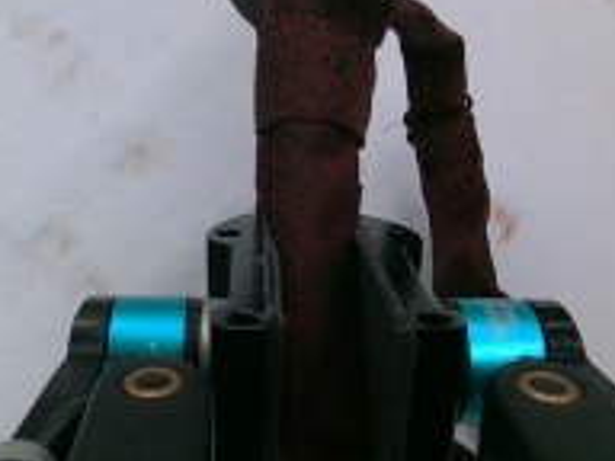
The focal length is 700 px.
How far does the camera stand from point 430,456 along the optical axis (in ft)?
0.26

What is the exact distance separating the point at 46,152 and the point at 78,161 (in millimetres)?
11

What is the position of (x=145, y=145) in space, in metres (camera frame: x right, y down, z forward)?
(-0.050, -0.026, 0.210)

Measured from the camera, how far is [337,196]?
0.10m

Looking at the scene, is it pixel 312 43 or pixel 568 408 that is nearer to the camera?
pixel 568 408

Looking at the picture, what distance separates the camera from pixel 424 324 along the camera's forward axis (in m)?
0.08

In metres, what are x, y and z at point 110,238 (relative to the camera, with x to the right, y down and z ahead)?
(-0.057, 0.002, 0.197)

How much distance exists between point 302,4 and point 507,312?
4.9 centimetres

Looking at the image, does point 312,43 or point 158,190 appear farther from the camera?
point 158,190

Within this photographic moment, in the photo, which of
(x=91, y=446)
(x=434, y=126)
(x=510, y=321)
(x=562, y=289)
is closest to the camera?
(x=91, y=446)

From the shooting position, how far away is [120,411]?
0.210ft

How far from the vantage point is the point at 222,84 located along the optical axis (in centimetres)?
22.1

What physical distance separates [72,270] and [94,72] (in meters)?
0.07

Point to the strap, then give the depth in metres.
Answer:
[315, 177], 0.095 metres

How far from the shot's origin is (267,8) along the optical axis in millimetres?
98

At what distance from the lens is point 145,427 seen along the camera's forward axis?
62mm

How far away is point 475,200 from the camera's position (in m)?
0.15

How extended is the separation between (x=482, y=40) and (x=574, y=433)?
0.610ft
